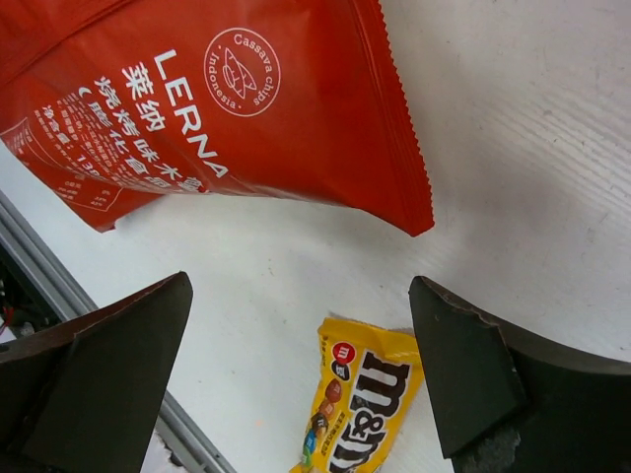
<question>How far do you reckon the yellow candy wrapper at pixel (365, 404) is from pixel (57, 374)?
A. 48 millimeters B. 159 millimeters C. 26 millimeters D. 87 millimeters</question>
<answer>B. 159 millimeters</answer>
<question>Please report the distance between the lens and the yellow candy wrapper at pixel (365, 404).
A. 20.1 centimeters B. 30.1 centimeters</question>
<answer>A. 20.1 centimeters</answer>
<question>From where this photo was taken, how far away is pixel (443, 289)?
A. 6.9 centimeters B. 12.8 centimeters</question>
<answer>B. 12.8 centimeters</answer>
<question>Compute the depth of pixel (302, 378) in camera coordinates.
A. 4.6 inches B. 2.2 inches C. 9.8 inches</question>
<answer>C. 9.8 inches</answer>
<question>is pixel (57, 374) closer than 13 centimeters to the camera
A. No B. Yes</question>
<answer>B. Yes</answer>
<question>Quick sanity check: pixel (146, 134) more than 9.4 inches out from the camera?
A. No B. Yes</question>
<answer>A. No</answer>
